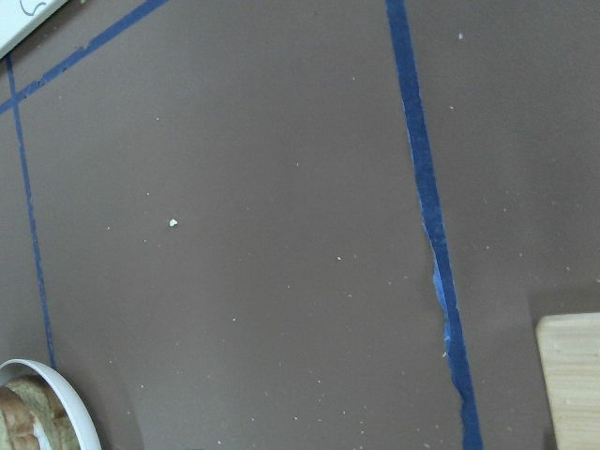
Estimate how far the surface at <300, 234> lies from the surface at <367, 167> in the physical scene. Use a full sentence. -> From the surface at <367, 167> to the surface at <300, 234> it is 0.058 m.
Estimate how far the surface at <560, 384> lies from the surface at <207, 222> in the physical scene. Use a full sentence. -> From the surface at <207, 222> to the surface at <560, 384> it is 0.223 m.
Estimate how far the surface at <309, 26> lies from the surface at <12, 158> in the physical scene. Use a full sentence. -> From the surface at <12, 158> to the surface at <309, 26> it is 0.369 m.
what depth is the surface at <417, 139> at
Answer in a sentence. -> The distance between the camera and the surface at <417, 139> comes out to 0.218 m.
Find which of the surface at <207, 222> and the surface at <560, 384> lies farther from the camera. Use a full sentence. -> Measured from the camera, the farther of the surface at <207, 222> and the surface at <560, 384> is the surface at <207, 222>.
Need depth of the surface at <300, 234> from the camera. Use a full sentence. -> Along the camera's viewing axis, the surface at <300, 234> is 0.261 m out.
